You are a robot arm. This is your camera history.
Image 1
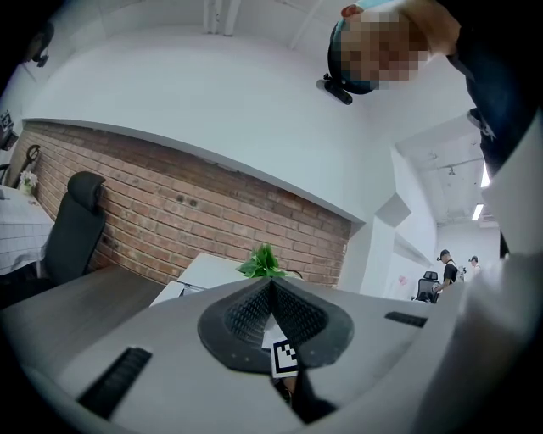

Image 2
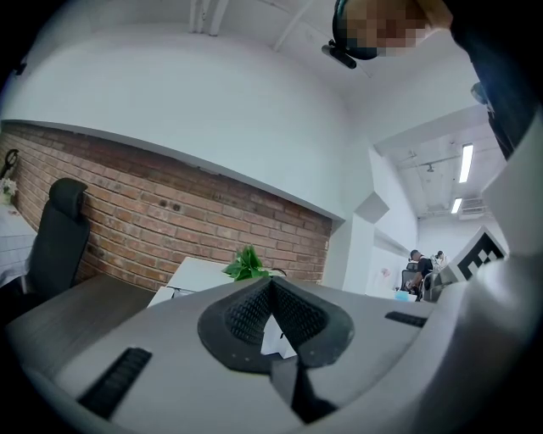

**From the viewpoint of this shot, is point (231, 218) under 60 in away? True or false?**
True.

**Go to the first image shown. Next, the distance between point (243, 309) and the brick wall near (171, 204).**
About 26.2 in.

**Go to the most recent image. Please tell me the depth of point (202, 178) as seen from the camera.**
About 23.8 in.

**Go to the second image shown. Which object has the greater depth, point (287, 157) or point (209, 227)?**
Point (287, 157).

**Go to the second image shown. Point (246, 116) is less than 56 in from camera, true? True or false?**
True.

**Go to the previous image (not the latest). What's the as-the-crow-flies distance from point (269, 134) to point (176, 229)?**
About 26.1 in.

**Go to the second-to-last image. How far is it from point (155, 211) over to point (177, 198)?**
About 5.1 in.

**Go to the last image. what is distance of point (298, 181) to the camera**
About 28.2 in.

